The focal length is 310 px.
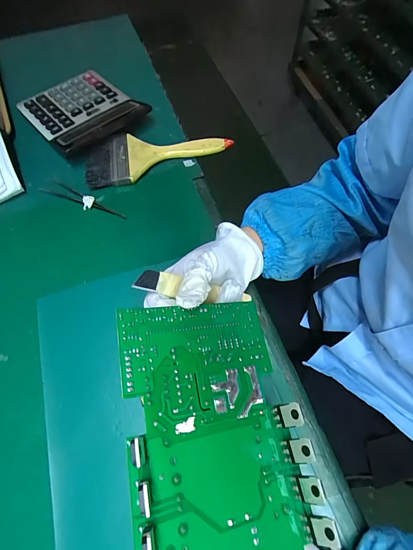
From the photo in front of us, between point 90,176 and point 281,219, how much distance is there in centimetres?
27.3

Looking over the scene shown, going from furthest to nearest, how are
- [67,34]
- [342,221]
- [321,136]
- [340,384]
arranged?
[321,136]
[67,34]
[340,384]
[342,221]

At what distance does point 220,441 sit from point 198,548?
5.7cm

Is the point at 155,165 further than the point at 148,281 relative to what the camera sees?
Yes

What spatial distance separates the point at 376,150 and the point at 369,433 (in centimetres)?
32.0

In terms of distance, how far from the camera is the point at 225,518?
191mm

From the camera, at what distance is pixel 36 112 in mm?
491

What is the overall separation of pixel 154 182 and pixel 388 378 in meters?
0.387

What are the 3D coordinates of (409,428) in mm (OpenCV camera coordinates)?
(240, 182, 365)

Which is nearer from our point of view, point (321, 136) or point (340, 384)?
point (340, 384)

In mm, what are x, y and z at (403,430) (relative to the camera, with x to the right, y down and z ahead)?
(232, 183, 364)

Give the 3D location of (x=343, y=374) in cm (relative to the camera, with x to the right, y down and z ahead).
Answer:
(18.2, 13.3, 41.3)

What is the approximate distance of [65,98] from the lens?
50.7cm

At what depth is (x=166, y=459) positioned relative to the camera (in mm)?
195

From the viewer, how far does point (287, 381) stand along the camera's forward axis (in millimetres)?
312

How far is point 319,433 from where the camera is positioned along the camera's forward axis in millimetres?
290

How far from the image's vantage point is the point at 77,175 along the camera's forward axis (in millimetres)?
435

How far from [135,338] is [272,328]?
0.170 metres

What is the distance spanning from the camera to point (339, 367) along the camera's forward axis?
423 millimetres

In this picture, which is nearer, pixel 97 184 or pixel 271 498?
pixel 271 498

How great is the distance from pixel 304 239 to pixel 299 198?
51mm

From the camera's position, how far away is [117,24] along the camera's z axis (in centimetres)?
61.2

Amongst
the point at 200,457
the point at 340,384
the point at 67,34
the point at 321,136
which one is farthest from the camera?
the point at 321,136
